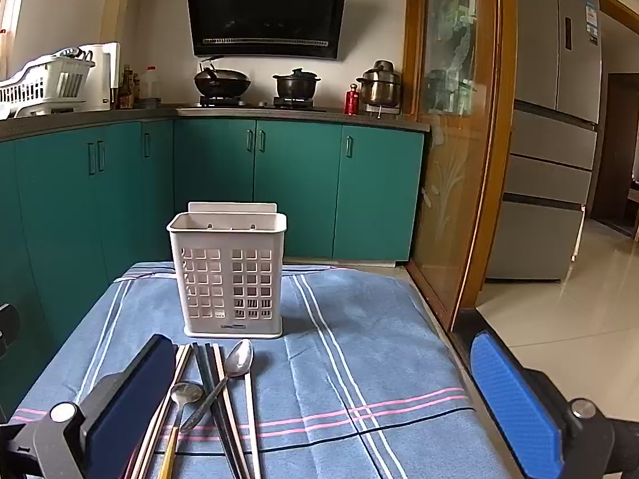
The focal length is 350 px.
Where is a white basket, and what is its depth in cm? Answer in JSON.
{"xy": [226, 246], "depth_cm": 41.7}
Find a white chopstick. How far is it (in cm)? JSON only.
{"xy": [248, 379], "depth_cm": 38.8}
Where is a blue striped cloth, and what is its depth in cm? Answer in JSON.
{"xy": [382, 465], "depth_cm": 28.4}
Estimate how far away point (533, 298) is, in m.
1.69
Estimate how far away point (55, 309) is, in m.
0.74
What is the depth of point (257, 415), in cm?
33.7
